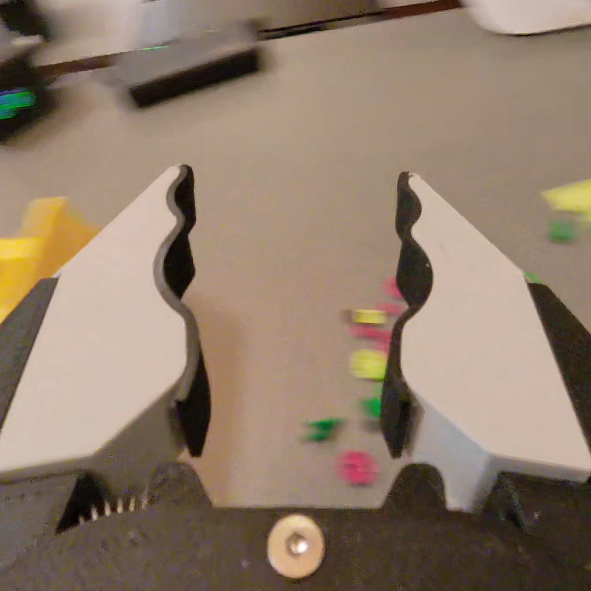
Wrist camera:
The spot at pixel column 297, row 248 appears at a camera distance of 0.309m.
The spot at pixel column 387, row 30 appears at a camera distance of 0.408m.
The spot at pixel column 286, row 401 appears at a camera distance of 0.265m.
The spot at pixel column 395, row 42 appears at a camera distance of 0.398m.
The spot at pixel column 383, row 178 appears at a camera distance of 0.327m.
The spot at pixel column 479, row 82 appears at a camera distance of 0.361m.
